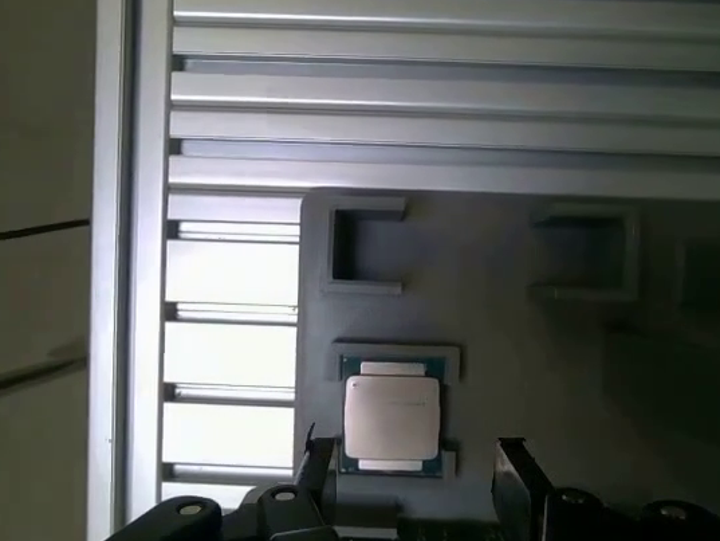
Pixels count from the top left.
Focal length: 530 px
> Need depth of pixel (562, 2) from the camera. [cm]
25.2 cm
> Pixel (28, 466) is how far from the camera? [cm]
111.0 cm
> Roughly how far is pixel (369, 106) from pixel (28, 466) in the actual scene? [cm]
121.1 cm
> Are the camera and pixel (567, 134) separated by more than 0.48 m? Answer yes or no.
no
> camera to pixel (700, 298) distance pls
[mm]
234 mm
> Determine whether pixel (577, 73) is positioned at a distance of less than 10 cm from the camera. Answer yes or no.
no
